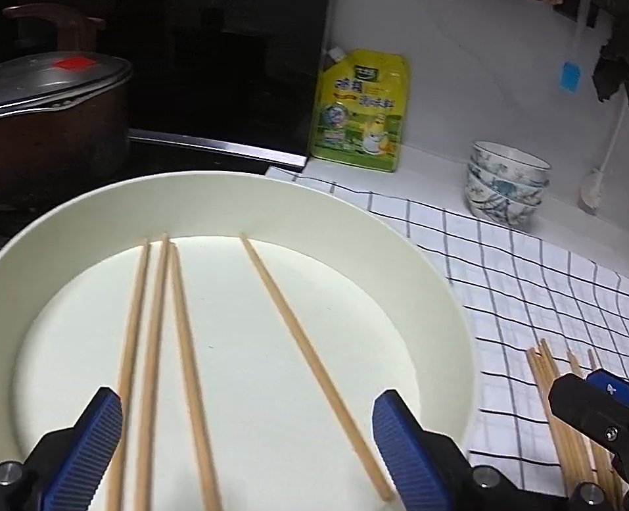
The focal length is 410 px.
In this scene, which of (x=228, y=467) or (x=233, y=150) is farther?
(x=233, y=150)

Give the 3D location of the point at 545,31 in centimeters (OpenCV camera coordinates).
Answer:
(35.5, -33.0, 45.6)

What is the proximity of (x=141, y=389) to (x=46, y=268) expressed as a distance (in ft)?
0.377

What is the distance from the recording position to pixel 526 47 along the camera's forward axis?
47.9cm

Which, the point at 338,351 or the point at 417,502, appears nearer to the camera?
the point at 417,502

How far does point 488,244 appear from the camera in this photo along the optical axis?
1.498 feet

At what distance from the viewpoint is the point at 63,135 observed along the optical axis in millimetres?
256

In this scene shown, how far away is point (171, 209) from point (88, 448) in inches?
10.01

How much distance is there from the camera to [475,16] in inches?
18.62

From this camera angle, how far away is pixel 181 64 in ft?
1.646

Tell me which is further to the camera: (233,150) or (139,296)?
(233,150)

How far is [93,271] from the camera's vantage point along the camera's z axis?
27.3 centimetres

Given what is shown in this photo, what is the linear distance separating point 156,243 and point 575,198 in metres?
0.647

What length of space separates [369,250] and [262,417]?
0.492ft

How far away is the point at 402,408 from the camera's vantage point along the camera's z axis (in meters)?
0.105

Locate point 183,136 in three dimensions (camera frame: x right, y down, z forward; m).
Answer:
(-0.190, -0.181, 0.562)

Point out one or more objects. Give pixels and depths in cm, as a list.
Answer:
- lidded brown pot [32, 124]: 23.2 cm
- yellow seasoning pouch [357, 118]: 56.2 cm

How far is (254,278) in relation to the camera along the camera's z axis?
30.2 centimetres
